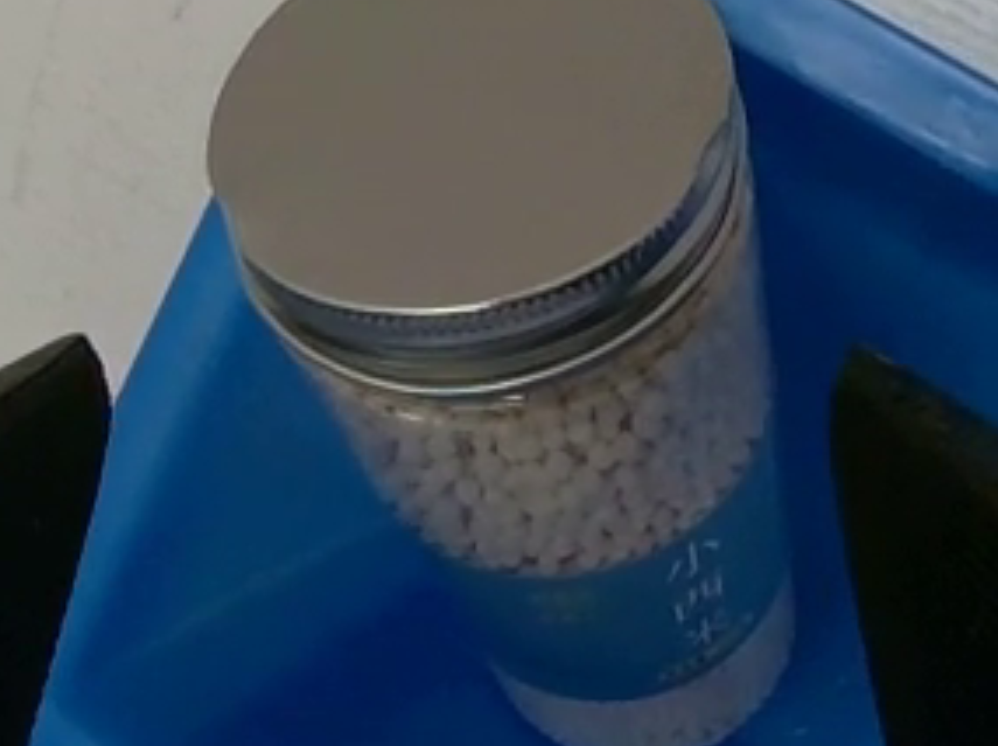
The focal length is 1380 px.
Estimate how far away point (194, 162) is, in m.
0.315
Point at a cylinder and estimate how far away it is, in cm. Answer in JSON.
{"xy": [488, 194], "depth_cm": 13.6}
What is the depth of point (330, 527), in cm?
26.5
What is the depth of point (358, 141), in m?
0.143
